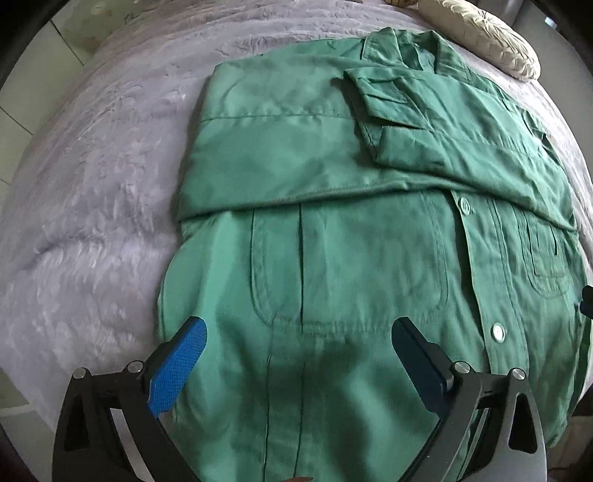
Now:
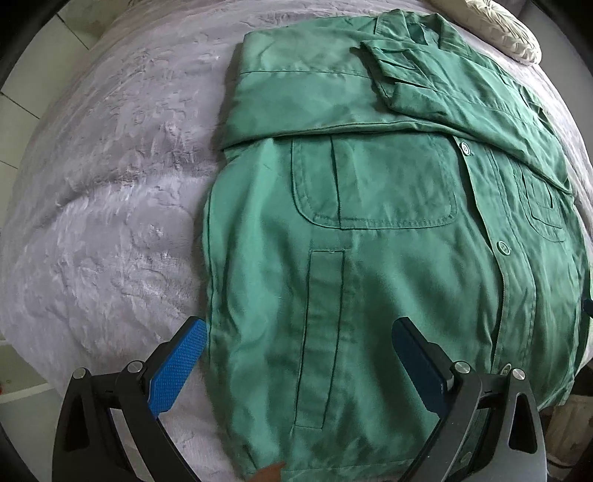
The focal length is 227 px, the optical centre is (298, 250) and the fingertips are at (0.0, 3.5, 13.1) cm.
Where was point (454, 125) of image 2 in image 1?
[452, 178]
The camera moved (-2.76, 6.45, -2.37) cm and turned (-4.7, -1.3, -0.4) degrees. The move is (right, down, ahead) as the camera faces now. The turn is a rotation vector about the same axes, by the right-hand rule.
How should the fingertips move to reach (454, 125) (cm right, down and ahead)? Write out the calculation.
In image 1: (452, 178)
Lens distortion: too large to triangulate
Depth ≈ 19.3 cm
Right of the camera ≈ 18.7 cm
Down from the camera ≈ -14.9 cm
From the fingertips = (right, down, depth) - fingertips = (18.7, -14.9, 19.3) - (0.0, 3.5, 13.1) = (18.7, -18.4, 6.2) cm
Is that point where the fingertips would close? no
